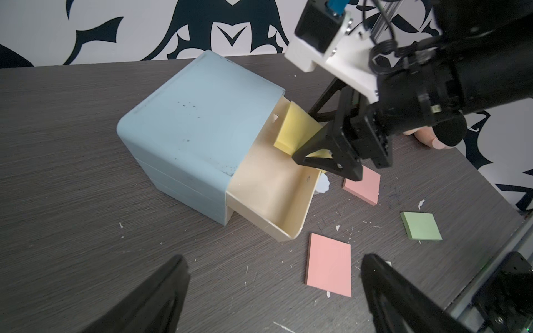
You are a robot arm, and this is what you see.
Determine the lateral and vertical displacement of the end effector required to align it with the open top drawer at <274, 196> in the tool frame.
right: 0.4 centimetres / down: 7.2 centimetres

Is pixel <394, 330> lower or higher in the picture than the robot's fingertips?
lower

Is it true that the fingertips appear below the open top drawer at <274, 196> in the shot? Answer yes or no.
yes

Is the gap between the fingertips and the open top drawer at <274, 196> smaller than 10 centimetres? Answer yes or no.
no

